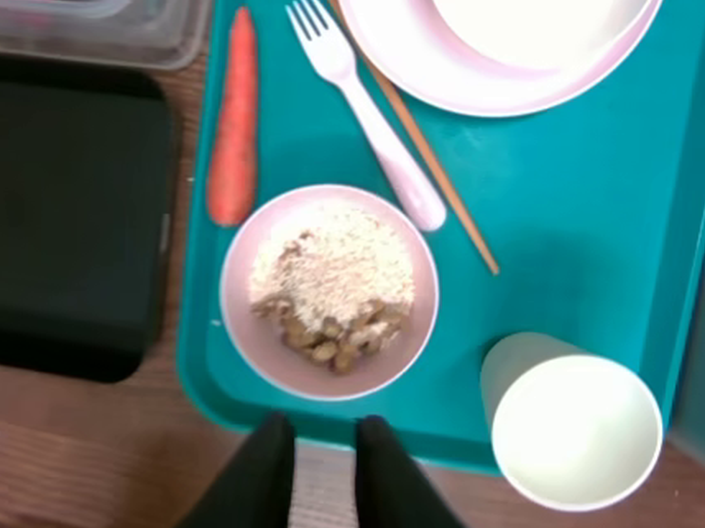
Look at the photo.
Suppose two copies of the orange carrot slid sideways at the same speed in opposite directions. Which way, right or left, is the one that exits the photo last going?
right
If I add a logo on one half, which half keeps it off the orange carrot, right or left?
right
